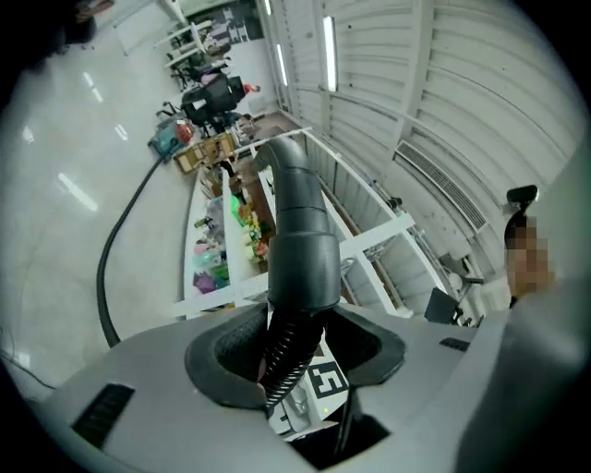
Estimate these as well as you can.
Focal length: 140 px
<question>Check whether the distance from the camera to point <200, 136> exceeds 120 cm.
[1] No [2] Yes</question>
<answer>2</answer>
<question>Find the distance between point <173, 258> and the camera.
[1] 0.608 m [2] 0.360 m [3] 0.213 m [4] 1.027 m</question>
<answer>4</answer>
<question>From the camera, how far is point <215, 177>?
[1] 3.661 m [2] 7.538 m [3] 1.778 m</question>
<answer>3</answer>
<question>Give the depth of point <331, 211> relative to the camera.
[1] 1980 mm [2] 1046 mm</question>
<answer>2</answer>
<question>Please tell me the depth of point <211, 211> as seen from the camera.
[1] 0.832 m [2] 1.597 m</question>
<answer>2</answer>
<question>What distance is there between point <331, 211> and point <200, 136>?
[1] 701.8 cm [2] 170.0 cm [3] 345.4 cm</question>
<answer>3</answer>
